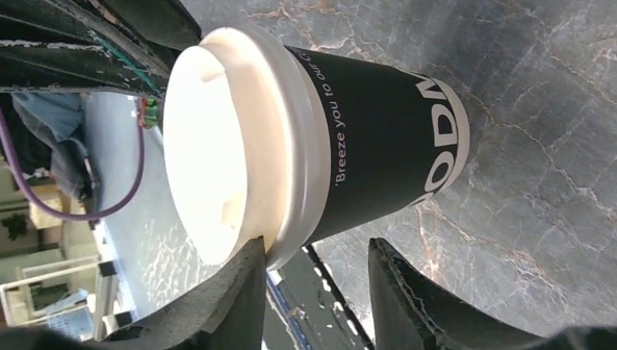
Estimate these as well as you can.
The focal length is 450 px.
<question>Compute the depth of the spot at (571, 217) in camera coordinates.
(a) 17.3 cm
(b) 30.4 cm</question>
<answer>a</answer>
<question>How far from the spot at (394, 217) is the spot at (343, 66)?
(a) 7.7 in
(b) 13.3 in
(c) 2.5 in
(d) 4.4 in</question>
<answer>d</answer>
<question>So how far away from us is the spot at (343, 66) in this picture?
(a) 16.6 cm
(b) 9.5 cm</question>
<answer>a</answer>
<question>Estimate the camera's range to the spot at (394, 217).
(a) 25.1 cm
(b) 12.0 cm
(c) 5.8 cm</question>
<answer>a</answer>
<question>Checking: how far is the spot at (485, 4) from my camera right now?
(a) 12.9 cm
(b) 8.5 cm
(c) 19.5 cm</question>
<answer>c</answer>
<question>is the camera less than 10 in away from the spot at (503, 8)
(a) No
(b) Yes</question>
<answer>b</answer>
